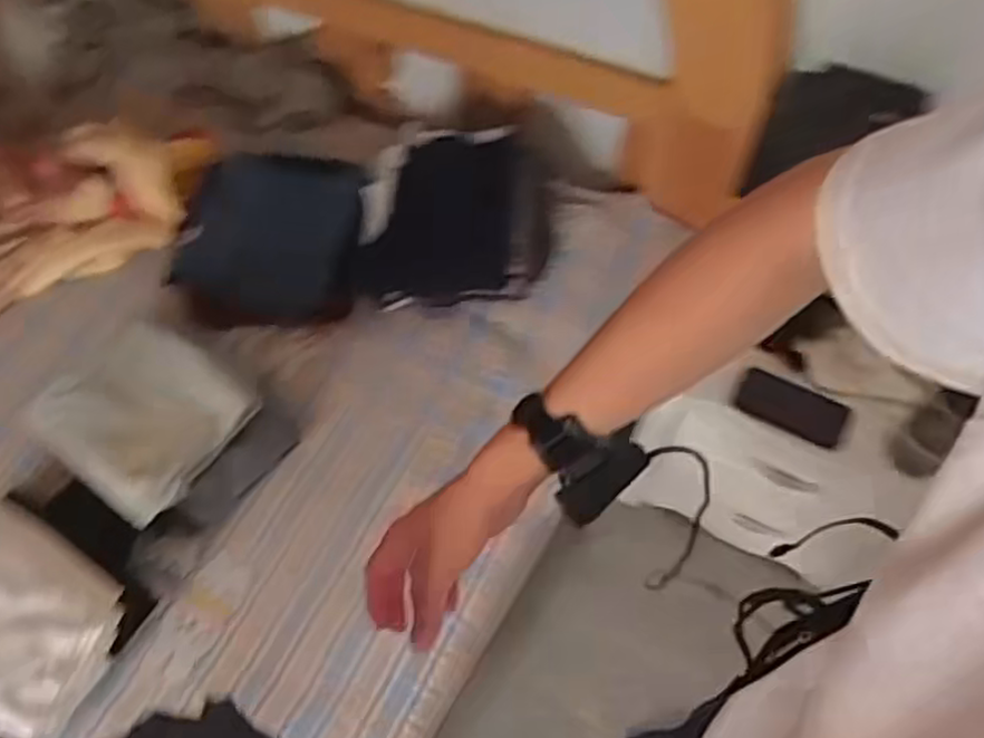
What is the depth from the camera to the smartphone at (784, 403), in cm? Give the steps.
Edges: (737, 383), (845, 430)
True size across the line of sight ≈ 16.8 cm
Apparent size = √((845 − 737)² + (430 − 383)²) = 118 px
Focal length ≈ 770 px
Depth = focal length × true size ÷ apparent size = 770 × 16.8 ÷ 118 = 109.6 cm
